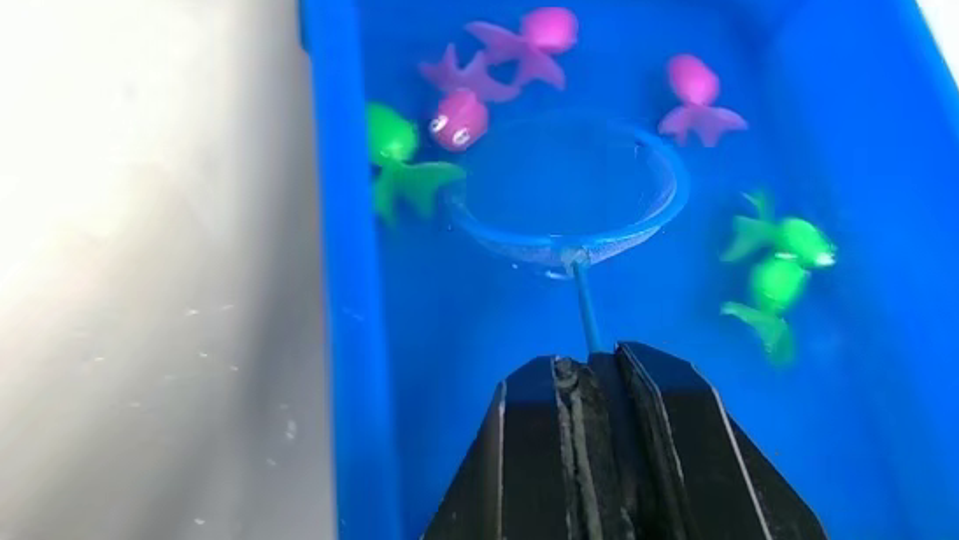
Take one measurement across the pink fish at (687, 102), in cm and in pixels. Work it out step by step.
Actual size ≈ 3.0 cm
Opposite edges: (668, 73), (714, 144)
Size in the image = sqrt((714 - 668)^2 + (144 - 73)^2) = 85 px
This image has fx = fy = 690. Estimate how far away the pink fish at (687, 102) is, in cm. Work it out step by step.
Depth = focal length * actual size / size in the image = 690 * 3.0 / 85 = 24.4 cm
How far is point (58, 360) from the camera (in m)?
0.170
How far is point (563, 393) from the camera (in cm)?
7.6
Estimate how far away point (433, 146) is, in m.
0.210
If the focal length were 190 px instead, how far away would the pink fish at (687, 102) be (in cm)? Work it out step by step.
Depth = focal length * actual size / size in the image = 190 * 3.0 / 85 = 6.7 cm
